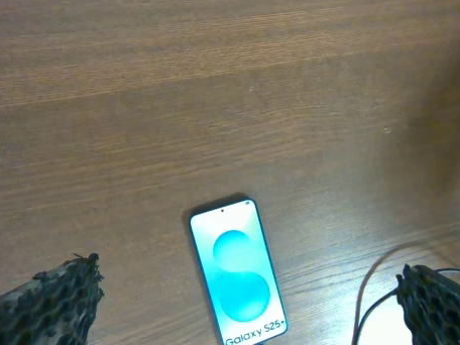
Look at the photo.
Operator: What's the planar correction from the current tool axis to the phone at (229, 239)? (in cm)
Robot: left by 2.8 cm, then down by 15.4 cm
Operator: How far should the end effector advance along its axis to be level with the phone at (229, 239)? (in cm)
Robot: around 20.8 cm
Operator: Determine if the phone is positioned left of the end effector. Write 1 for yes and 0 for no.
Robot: 1
